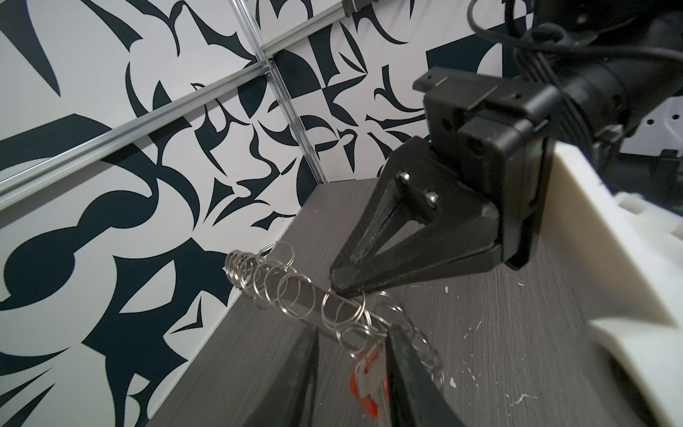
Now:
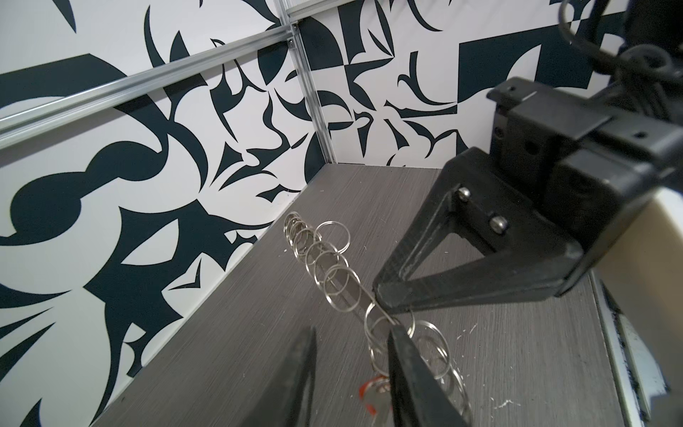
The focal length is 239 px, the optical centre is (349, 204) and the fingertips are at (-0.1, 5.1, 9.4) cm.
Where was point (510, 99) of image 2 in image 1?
[427, 86]
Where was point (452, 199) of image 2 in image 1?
[397, 185]
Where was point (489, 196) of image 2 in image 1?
[422, 175]
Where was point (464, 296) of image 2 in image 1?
[407, 270]
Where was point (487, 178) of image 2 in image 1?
[421, 160]
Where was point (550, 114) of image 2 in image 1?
[454, 91]
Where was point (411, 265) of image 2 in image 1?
[364, 250]
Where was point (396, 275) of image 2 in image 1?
[348, 260]
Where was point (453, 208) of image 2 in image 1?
[401, 194]
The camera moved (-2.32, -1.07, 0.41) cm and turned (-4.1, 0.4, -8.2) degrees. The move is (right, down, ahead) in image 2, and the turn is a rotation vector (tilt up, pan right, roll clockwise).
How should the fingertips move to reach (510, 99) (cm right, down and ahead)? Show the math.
Same point in image 1: (427, 86)
Lens distortion: small
Without the rotation = (427, 86) rotated by (4.1, -0.4, 8.2) degrees = (446, 77)
Parallax in x = 446 − 510 = -64 px
Pixels from centre = 446 − 349 = 97 px
Depth = (focal length × move right − pixels from centre × move ahead) ÷ parallax = (239 × (-2.32) − 97 × 0.41) ÷ (-64) = (-554.48 − 39.77) ÷ (-64) = -594.25 ÷ (-64) = 9.3 cm
Right of the camera ≈ 6.2 cm
Down from the camera ≈ -3.8 cm
Offset = (right, down, depth) − fingertips = (6.2, -3.8, 9.3) − (-0.1, 5.1, 9.4) = (6.3, -8.9, -0.1) cm
Between the fingers? no
